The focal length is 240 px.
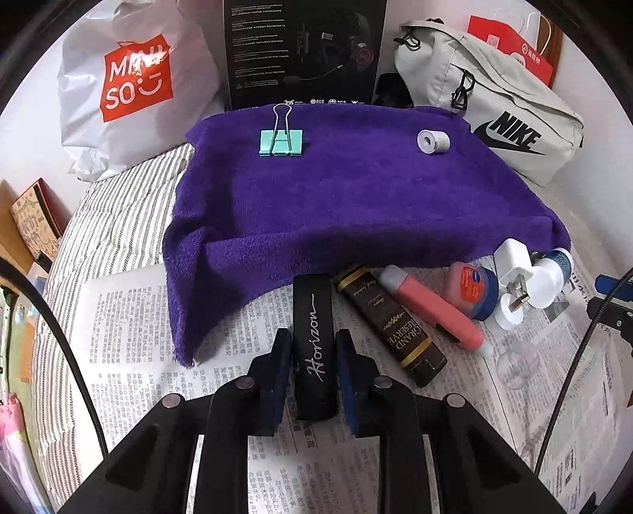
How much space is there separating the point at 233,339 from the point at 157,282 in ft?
0.225

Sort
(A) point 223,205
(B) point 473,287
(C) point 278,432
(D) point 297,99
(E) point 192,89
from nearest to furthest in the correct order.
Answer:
1. (C) point 278,432
2. (B) point 473,287
3. (A) point 223,205
4. (E) point 192,89
5. (D) point 297,99

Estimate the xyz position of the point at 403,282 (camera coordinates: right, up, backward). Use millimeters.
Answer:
(53, -5, -135)

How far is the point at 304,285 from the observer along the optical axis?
13.2 centimetres

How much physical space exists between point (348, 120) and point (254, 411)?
0.292 meters

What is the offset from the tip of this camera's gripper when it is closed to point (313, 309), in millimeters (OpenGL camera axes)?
(0, 16, 6)

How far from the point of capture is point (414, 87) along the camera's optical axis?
281 mm

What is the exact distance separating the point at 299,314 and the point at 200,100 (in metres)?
0.284

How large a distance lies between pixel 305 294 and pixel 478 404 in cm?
12.4

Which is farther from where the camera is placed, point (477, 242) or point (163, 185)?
point (163, 185)

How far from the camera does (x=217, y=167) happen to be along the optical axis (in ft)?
0.589

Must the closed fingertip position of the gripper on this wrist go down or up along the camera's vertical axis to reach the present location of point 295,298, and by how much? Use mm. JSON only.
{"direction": "up", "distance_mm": 22}

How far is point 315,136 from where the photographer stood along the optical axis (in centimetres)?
24.0

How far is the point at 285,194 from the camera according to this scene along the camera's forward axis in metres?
0.182

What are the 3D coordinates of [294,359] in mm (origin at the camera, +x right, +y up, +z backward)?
(-9, -41, -112)

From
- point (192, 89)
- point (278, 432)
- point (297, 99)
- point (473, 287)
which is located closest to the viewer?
point (278, 432)

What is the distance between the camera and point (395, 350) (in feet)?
0.382

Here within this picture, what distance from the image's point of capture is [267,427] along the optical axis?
65 millimetres

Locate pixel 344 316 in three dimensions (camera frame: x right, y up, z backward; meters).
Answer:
(0.018, -0.024, -0.135)

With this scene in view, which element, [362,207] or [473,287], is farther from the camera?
[362,207]

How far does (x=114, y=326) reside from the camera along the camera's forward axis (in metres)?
0.117

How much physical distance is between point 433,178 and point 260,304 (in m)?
0.202

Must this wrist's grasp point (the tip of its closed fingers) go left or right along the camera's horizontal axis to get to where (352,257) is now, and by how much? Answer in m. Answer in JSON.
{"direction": "right", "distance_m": 0.022}

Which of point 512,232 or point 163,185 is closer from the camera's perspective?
point 512,232

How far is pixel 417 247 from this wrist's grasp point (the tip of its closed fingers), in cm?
8.0

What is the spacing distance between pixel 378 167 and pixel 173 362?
23.0 cm

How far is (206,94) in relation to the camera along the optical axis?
8.67 inches
